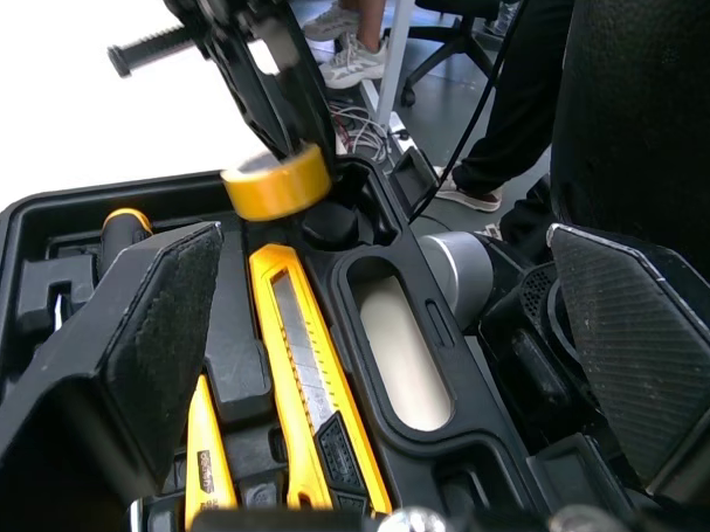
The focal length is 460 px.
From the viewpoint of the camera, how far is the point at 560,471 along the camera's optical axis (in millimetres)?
182

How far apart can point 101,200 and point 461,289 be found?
10.90 inches

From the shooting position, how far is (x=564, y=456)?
0.185 m

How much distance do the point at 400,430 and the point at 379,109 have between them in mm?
1210

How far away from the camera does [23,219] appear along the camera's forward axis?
22.8cm

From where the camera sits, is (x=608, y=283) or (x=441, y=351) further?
(x=441, y=351)

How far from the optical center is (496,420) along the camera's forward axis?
19.7 cm

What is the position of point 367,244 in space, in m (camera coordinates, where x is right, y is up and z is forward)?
(0.007, 0.012, 0.255)

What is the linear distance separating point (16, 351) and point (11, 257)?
48 millimetres

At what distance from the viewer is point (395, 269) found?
24.4 centimetres

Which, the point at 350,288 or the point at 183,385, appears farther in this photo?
the point at 350,288

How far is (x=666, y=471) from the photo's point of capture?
0.214 ft

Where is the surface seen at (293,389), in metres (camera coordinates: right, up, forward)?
(-0.026, -0.052, 0.193)

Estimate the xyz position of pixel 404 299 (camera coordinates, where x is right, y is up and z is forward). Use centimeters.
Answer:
(2.5, -1.8, 23.9)

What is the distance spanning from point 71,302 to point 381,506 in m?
0.162

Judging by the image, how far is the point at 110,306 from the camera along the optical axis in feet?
0.202

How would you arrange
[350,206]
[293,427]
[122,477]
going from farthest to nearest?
[350,206], [293,427], [122,477]

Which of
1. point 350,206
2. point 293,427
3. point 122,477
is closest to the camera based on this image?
point 122,477

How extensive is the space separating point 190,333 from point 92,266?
173 millimetres

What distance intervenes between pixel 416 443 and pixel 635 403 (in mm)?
127

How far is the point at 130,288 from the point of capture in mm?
65

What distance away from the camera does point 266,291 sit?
0.734 feet

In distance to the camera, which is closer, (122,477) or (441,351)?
(122,477)
